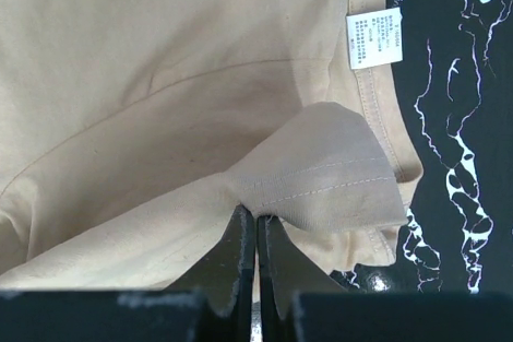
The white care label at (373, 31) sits 24.5 centimeters from the camera.
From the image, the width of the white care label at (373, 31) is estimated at 3.0 centimeters.
